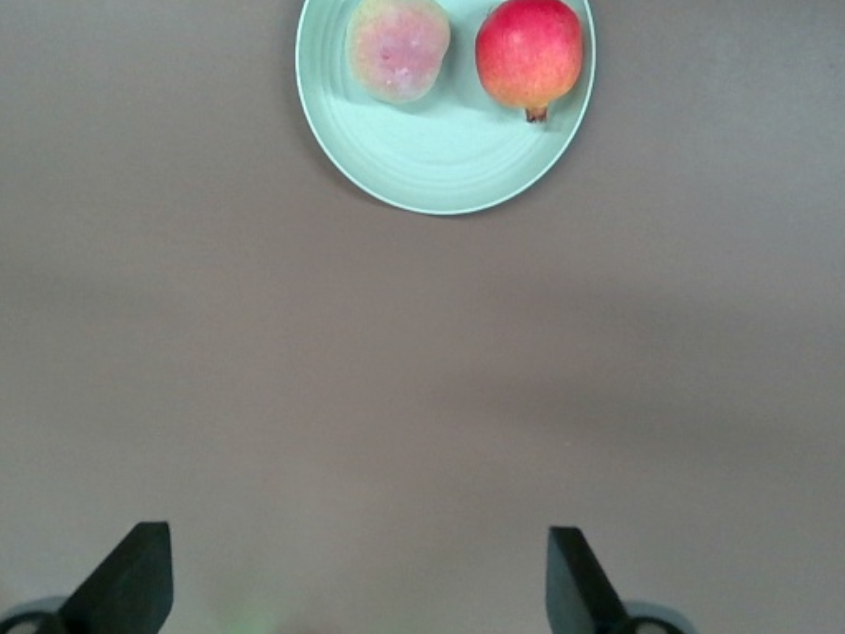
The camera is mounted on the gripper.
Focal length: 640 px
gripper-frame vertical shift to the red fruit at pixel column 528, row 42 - up 20.6 cm
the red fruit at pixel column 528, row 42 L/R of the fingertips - right
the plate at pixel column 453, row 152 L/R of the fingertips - right
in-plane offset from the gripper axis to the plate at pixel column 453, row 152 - right 5.1 cm / up 14.3 cm
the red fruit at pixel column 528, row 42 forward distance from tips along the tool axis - 28.6 cm
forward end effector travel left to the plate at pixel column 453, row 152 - 37.1 cm
